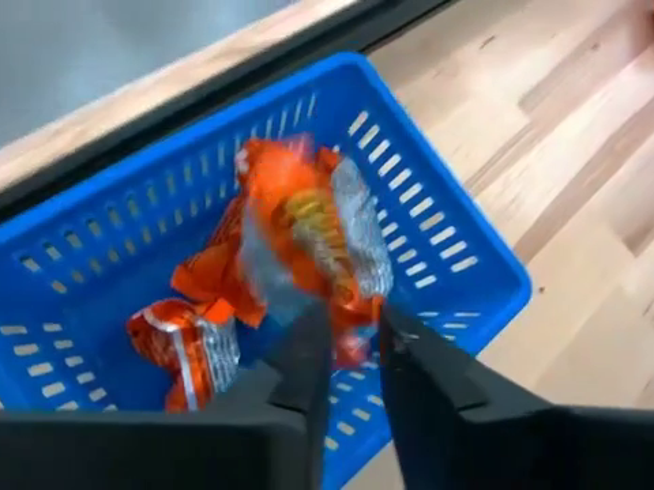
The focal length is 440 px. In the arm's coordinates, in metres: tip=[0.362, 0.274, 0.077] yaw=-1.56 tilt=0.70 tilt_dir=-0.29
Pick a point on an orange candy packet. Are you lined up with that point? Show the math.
Orange candy packet: pixel (308, 252)
Spot straight below the gripper: (293, 354)
Offset right in the image: about -0.004 m
Offset up in the image: about 0.031 m
Image right, in the arm's axes = (cos(yaw), sin(yaw)) = (cos(-1.56), sin(-1.56)) = (0.011, -1.000)
Image up, in the arm's axes = (-sin(yaw), cos(yaw)) = (1.000, 0.011)
Move = offset right * image right + offset up * image up = -0.004 * (0.011, -1.000) + 0.031 * (1.000, 0.011) = (0.031, 0.004) m
Goal = tip + move = (0.362, 0.274) + (0.031, 0.004) = (0.393, 0.278) m
Length of the move = sqrt(0.031^2 + 0.004^2) = 0.031 m
Lined up (within 0.02 m)? 0.031 >= 0.02, so no
